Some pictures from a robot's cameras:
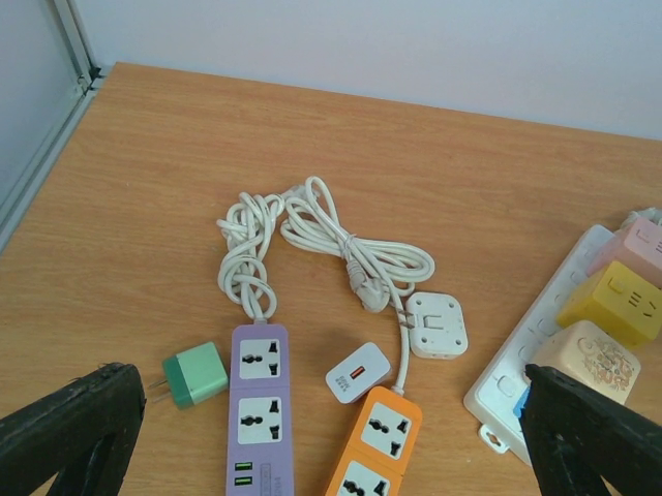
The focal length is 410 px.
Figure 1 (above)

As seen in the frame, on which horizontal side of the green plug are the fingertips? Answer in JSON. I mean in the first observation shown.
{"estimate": "right"}
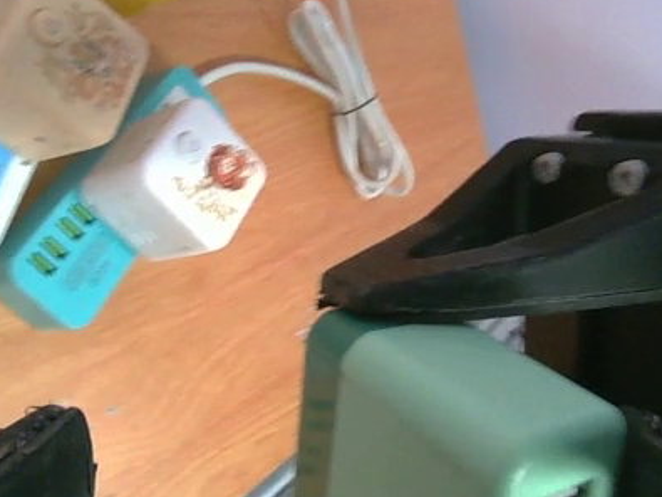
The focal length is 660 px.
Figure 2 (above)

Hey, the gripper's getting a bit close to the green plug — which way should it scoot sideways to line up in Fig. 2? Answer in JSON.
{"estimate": "right"}
